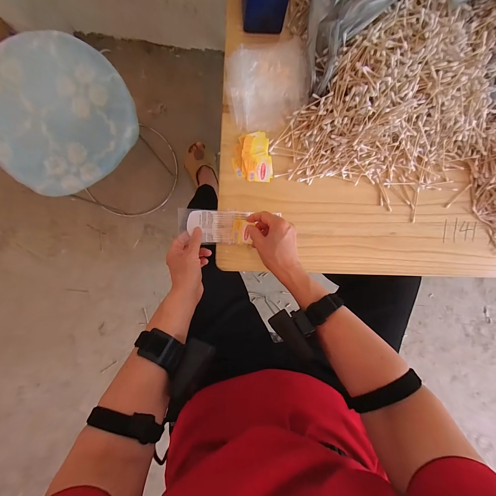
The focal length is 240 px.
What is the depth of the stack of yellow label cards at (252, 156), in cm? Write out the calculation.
Opposite edges: (256, 131), (256, 181)
Physical span ≈ 9.3 cm
Span in the image = 181 − 131 = 50 px
Distance from the camera = focal length × physical span ÷ span in the image = 240 × 9.3 ÷ 50 = 44.6 cm
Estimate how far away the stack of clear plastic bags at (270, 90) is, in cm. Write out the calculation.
Opposite edges: (268, 44), (268, 133)
Physical span ≈ 16.0 cm
Span in the image = 133 − 44 = 89 px
Distance from the camera = focal length × physical span ÷ span in the image = 240 × 16.0 ÷ 89 = 43.1 cm
